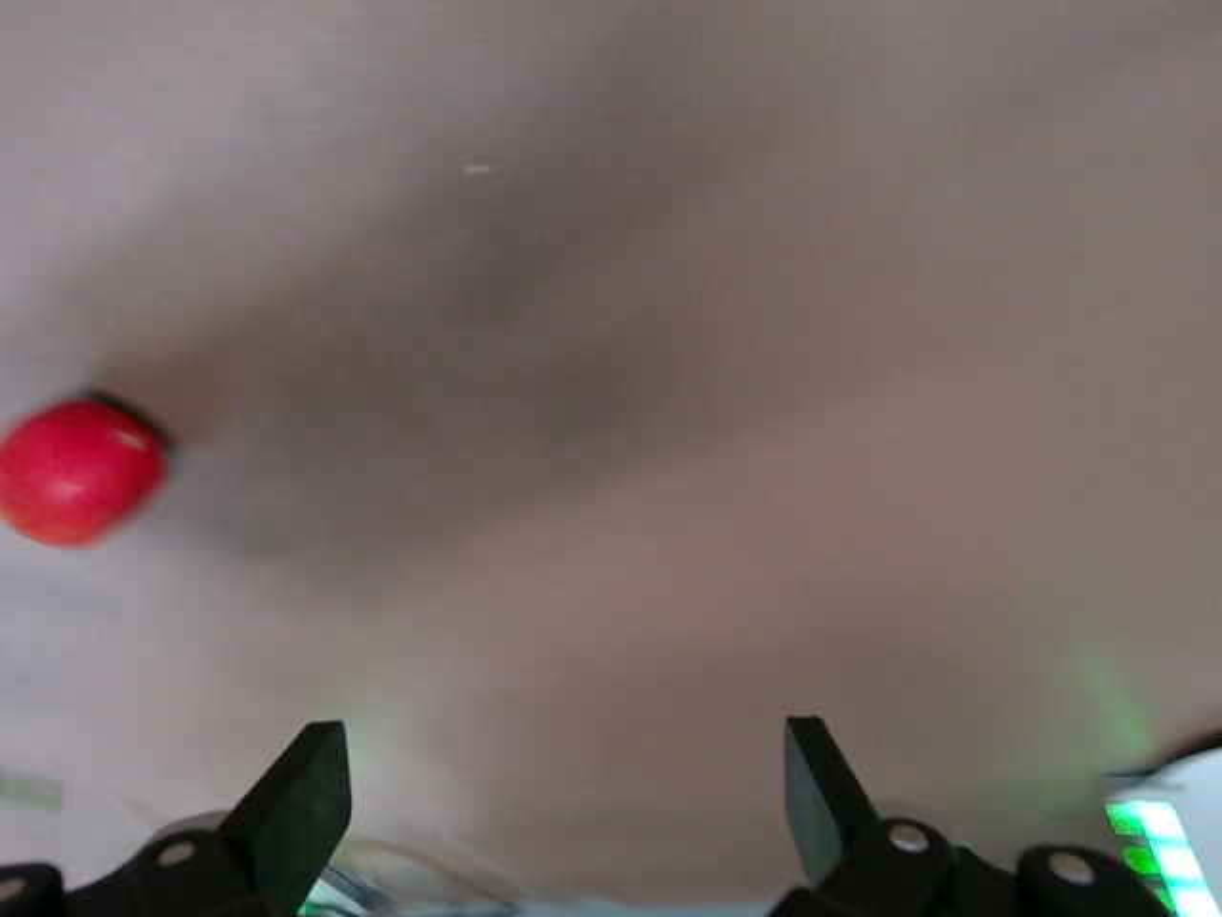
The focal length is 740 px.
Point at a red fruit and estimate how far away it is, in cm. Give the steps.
Pixel: (83, 463)
Opposite edges: (36, 415), (117, 523)
Apparent size = sqrt((117 - 36)^2 + (523 - 415)^2) = 135 px
Physical size: about 6.6 cm
Distance = focal length * physical size / apparent size = 740 * 6.6 / 135 = 36.2 cm
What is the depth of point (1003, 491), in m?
0.364
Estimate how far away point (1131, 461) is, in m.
0.341
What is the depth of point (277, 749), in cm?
68.7
